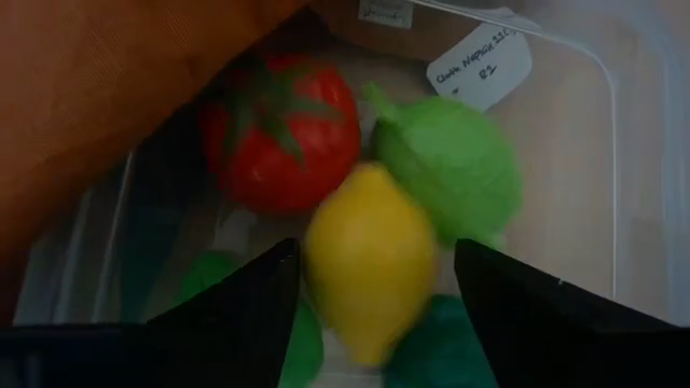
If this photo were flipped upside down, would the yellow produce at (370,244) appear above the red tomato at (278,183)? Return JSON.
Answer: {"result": "yes"}
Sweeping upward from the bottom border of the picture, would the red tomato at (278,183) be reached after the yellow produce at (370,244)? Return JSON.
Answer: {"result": "yes"}
